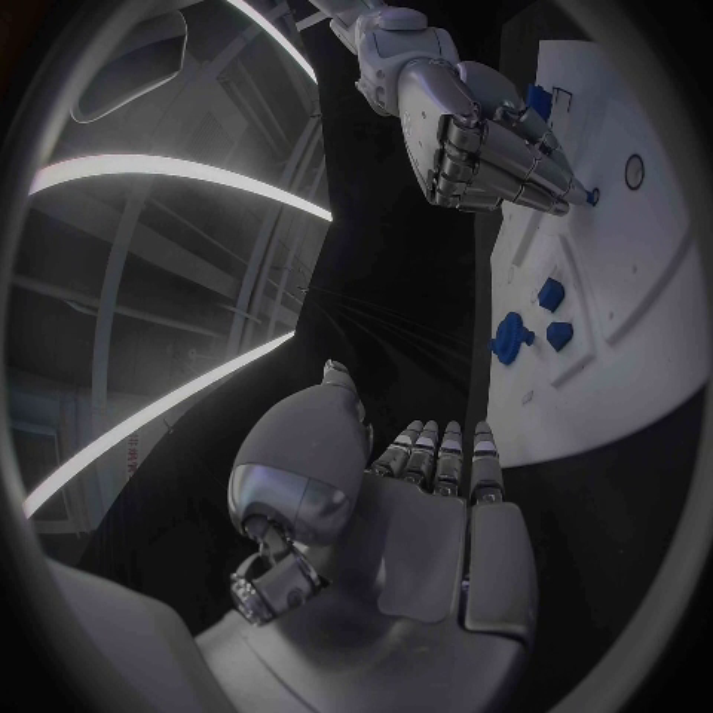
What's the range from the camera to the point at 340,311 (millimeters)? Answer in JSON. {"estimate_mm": 1370}
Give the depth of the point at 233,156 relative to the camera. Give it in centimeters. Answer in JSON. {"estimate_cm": 156}
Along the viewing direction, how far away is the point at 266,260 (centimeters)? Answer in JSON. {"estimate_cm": 216}
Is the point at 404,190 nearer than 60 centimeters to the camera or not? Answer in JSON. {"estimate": false}
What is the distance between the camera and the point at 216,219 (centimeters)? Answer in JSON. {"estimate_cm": 168}
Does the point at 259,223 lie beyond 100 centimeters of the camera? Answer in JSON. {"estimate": true}
